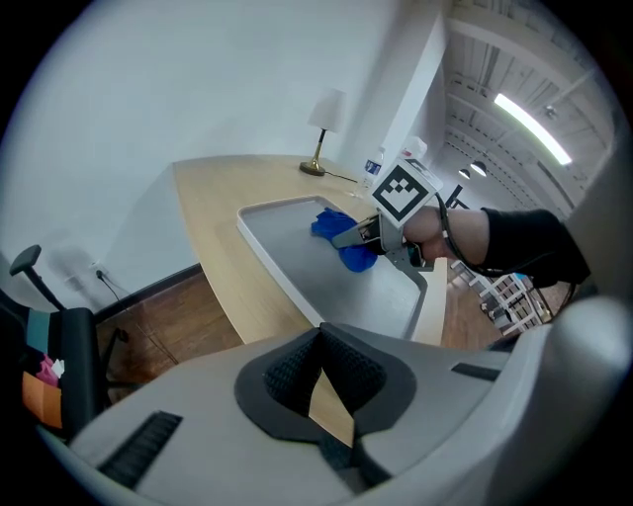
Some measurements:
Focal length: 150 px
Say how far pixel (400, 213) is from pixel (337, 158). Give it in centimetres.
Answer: 121.4 centimetres
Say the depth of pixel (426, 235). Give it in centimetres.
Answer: 16.9 centimetres
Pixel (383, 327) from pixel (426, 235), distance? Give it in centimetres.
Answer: 15.4 centimetres
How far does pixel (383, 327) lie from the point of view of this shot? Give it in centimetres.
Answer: 21.3 centimetres
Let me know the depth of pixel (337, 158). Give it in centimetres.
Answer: 112.9 centimetres
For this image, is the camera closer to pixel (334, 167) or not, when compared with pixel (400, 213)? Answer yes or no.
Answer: no
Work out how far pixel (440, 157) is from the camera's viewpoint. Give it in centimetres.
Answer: 312.1 centimetres
